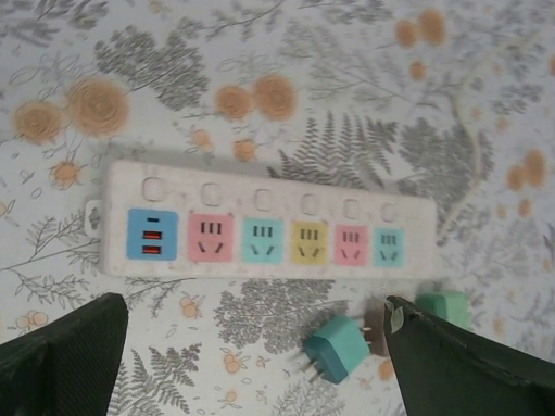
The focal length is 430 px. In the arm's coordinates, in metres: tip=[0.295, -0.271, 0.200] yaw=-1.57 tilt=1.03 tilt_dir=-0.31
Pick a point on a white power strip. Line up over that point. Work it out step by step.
White power strip: pixel (173, 222)
Where the gripper would land: (144, 293)
Error right in the picture ≈ 0.012 m
Error up in the picture ≈ 0.050 m
Picture right, in the arm's axes = (cos(yaw), sin(yaw)) = (cos(-1.57), sin(-1.57)) = (0.001, -1.000)
Picture up, in the arm's axes = (-sin(yaw), cos(yaw)) = (1.000, 0.001)
Move = error right × picture right + error up × picture up = 0.012 × (0.001, -1.000) + 0.050 × (1.000, 0.001) = (0.050, -0.012) m
Target = tip + move = (0.295, -0.271) + (0.050, -0.012) = (0.345, -0.283) m
Distance to move = √(0.050² + (-0.012)²) = 0.051 m
Lined up before moving (within 0.02 m)? 0.051 ≥ 0.02, so no
